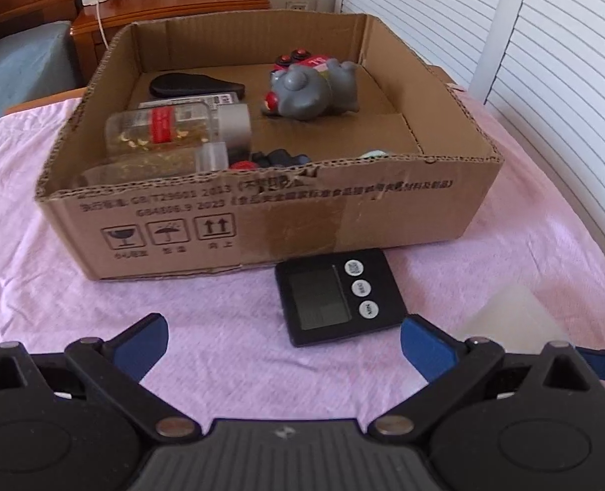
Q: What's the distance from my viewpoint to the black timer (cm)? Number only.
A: 20.9
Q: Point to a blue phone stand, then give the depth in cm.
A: not visible
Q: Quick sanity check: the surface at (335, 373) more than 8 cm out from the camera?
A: yes
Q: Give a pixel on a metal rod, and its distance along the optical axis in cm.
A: not in this picture
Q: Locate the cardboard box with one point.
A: (264, 219)
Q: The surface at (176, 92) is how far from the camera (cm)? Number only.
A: 28.4
